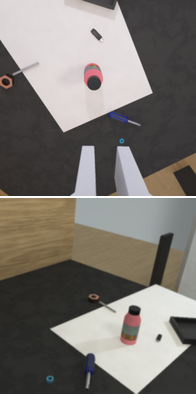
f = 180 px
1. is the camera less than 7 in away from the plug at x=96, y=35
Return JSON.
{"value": false}
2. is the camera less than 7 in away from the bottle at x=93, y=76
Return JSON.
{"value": false}
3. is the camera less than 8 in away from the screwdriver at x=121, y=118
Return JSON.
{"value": false}
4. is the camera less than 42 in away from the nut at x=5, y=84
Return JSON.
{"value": true}
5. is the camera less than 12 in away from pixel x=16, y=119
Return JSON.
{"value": false}
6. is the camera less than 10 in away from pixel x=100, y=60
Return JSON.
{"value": false}
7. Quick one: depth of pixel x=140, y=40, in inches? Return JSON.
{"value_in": 17.4}
